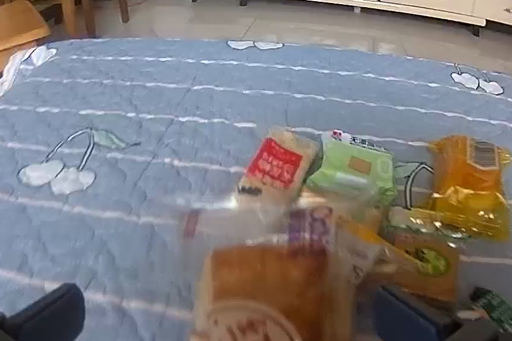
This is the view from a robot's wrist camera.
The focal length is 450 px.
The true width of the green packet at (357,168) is 5 centimetres.
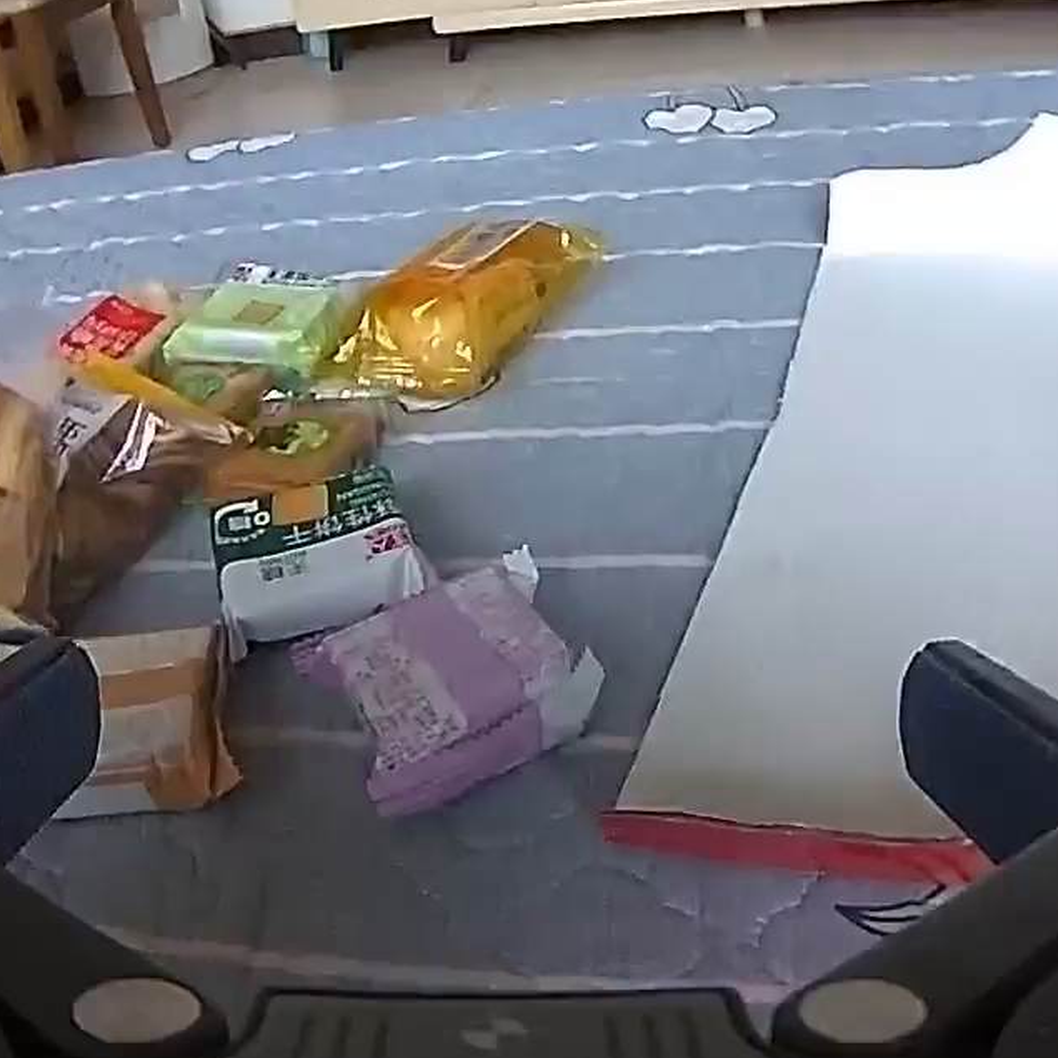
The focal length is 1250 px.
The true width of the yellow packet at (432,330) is 5 centimetres.
